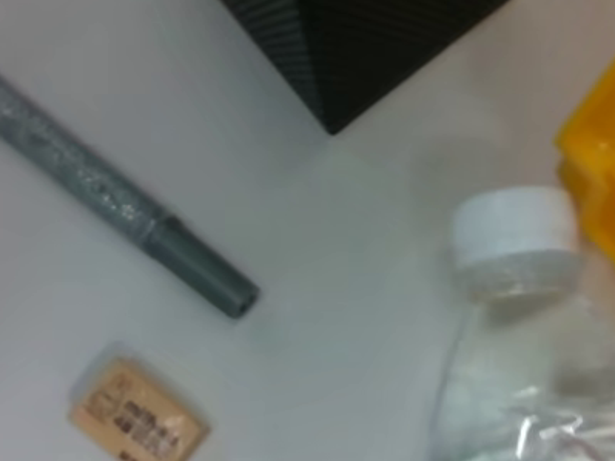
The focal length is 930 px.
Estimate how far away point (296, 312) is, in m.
0.27
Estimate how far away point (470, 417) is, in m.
0.23
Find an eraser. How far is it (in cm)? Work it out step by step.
Position in the image: (137, 420)
Opposite edges: (108, 452), (165, 384)
Apparent size = √((165 - 108)² + (452 - 384)²) = 89 px
Real size ≈ 2.4 cm
Distance from the camera = focal length × real size / apparent size = 930 × 2.4 / 89 = 25.1 cm
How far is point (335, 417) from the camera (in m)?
0.26
